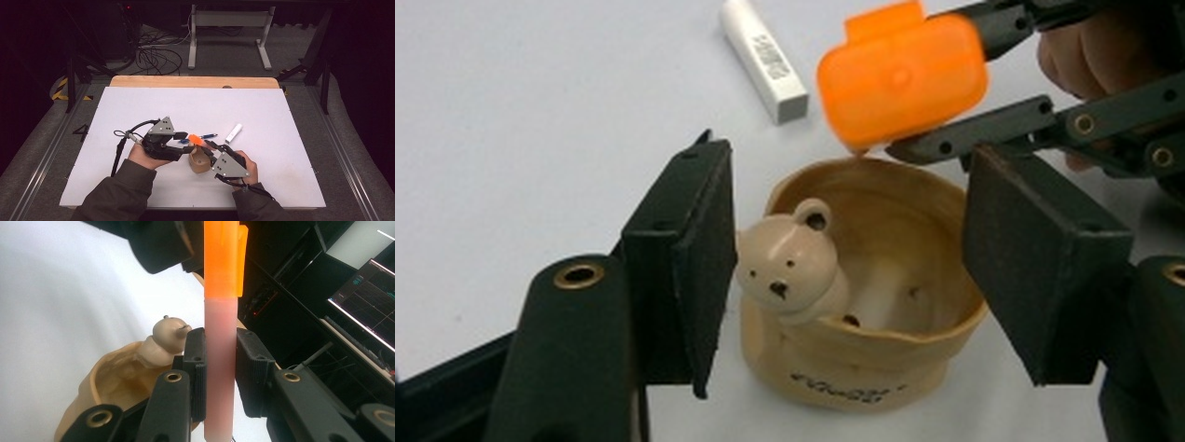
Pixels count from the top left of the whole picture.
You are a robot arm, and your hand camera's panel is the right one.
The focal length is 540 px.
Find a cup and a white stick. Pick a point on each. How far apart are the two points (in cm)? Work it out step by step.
Cup: at (883, 346), depth ≈ 15.6 cm
White stick: at (763, 57), depth ≈ 30.3 cm
Difference in the image plane ≈ 13.3 cm
Depth difference = 30.3 − 15.6 = 14.7 cm
Straight-line distance = √(difference in the image plane² + depth difference²) = √(13.3² + 14.7²) = 19.8 cm
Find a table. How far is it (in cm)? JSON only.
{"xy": [473, 134], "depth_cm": 28.5}
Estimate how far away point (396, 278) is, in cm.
23.5
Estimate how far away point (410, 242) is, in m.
0.246
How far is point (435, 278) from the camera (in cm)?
23.6
